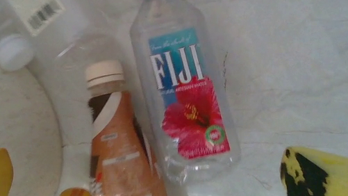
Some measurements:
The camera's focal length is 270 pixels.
How much farther forward along the gripper's pointing direction is the orange-brown-labelled bottle @ x=124, y=169 than the fingertips? Answer in m. -> approx. 0.075 m
Please report the left/right offset of the orange-brown-labelled bottle @ x=124, y=169 from the gripper. Answer in m. -> left: 0.014 m
Based on the wrist camera, what up or down move of the end effector aligns it with the orange-brown-labelled bottle @ x=124, y=169? Answer in m. -> down: 0.088 m
